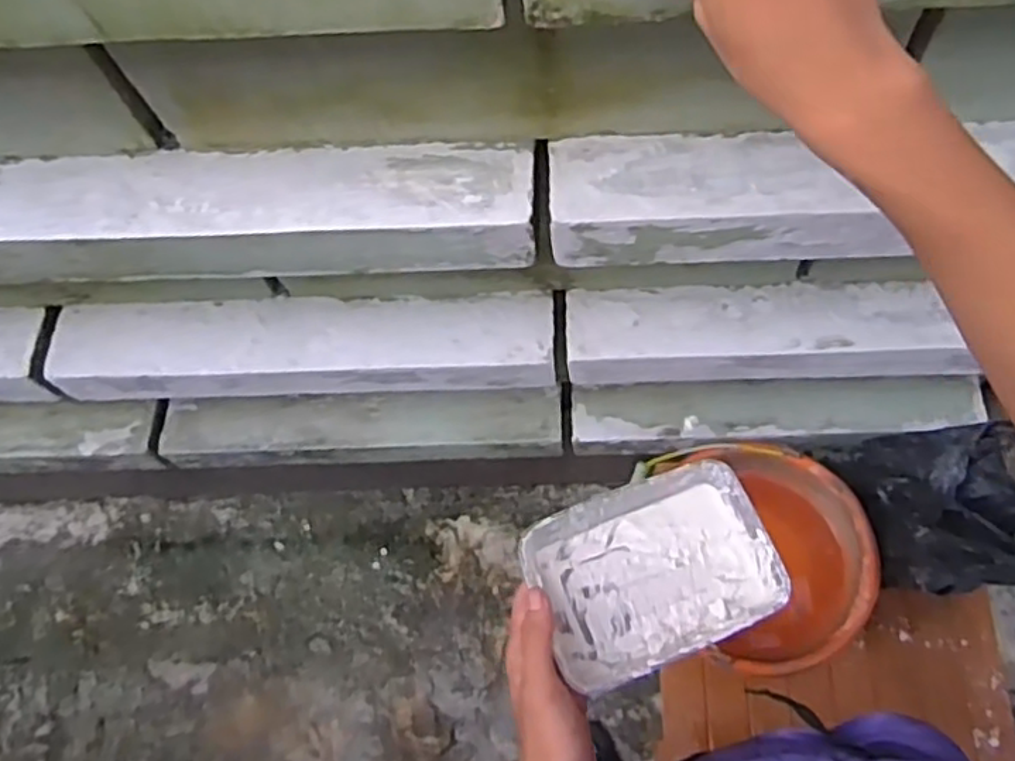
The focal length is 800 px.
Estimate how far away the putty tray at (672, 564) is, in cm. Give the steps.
Endpoints: (552, 648), (777, 550)
Actual span ≈ 16.8 cm
Span in pixels = √((777 - 552)² + (648 - 550)²) = 245 px
Distance = focal length · actual span / span in pixels = 800 · 16.8 / 245 = 54.9 cm
